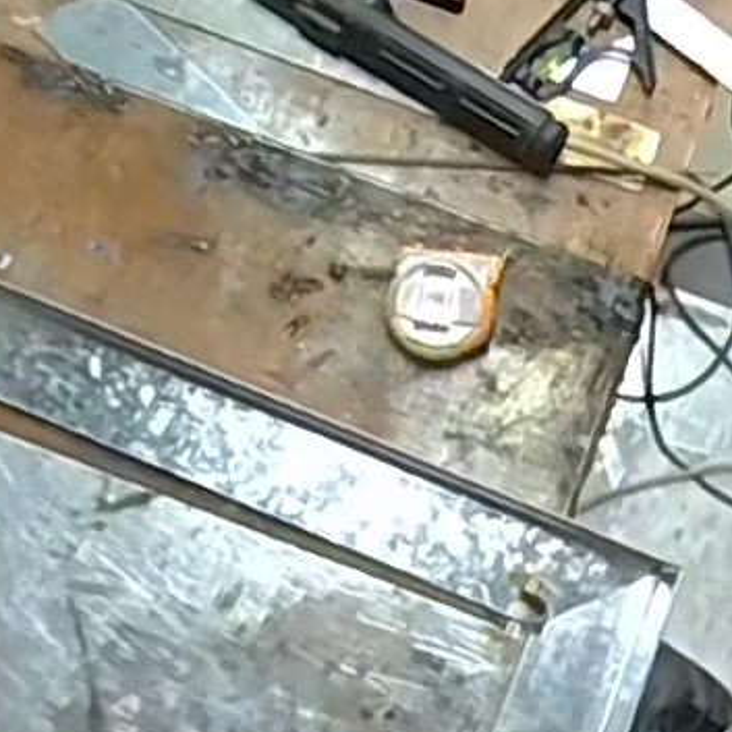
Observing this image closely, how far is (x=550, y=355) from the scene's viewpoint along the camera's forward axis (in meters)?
0.663

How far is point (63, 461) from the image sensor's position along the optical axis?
2.190 feet

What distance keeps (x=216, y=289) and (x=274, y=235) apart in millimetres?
43

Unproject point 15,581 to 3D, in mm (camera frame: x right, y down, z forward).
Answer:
(-177, 108, 660)

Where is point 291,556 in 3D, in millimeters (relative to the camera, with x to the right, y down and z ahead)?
(-37, 97, 653)

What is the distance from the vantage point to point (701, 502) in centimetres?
131.2

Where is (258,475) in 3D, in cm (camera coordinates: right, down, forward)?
(-5.5, 5.6, 65.7)

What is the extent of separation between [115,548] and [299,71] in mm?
285

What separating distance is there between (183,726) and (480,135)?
13.76 inches

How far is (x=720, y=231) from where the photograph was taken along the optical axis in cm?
135.5

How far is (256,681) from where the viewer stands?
64.3 cm

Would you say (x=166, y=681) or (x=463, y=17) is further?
(x=463, y=17)

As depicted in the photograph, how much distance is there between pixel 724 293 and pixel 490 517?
2.609ft

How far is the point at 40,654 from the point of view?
2.139 ft

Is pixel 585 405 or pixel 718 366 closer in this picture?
pixel 585 405

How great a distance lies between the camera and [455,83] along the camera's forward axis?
67.5 cm

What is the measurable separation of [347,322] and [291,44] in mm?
174

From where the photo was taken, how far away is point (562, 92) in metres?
0.694

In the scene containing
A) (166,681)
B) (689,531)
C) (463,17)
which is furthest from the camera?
(689,531)

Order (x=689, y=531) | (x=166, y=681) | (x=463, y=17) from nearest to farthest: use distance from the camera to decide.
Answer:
(x=166, y=681), (x=463, y=17), (x=689, y=531)

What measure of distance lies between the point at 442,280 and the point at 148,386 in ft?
0.542

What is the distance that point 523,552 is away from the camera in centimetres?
63.9
